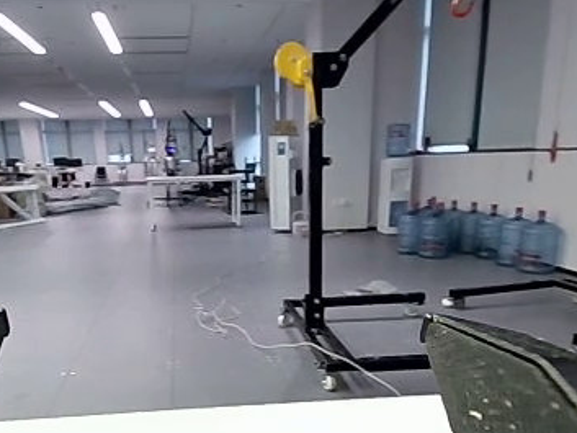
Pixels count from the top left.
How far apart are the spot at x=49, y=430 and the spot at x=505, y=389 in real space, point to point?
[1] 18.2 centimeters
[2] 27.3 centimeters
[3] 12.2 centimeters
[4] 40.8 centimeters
4
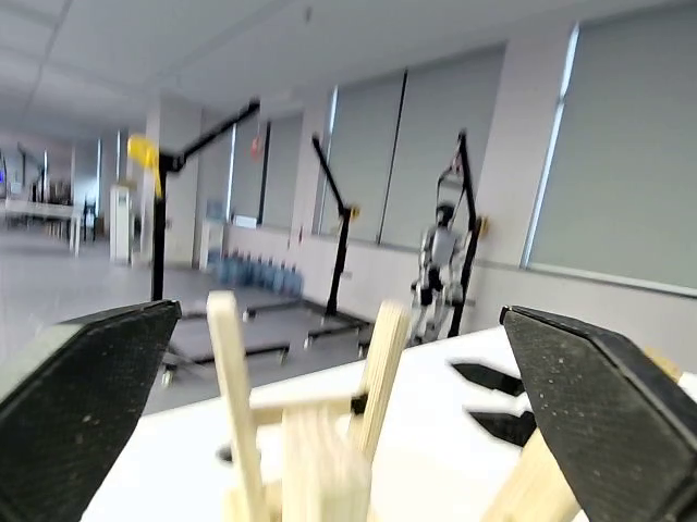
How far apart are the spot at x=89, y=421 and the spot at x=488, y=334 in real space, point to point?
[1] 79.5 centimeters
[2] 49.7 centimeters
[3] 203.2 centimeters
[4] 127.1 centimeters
4
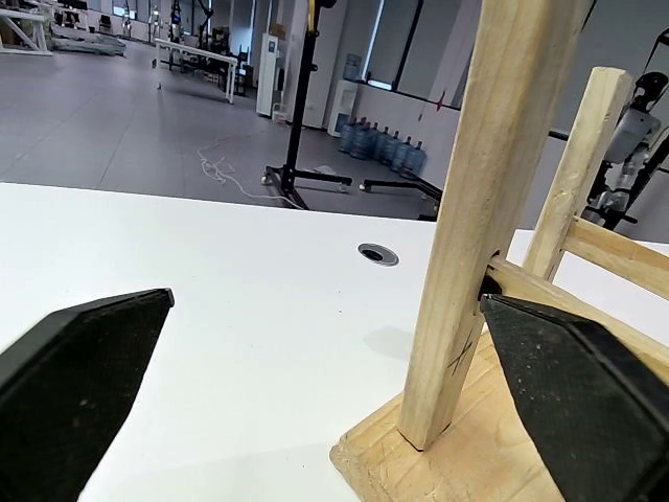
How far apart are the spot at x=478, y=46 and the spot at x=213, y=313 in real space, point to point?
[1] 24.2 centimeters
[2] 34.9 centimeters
1
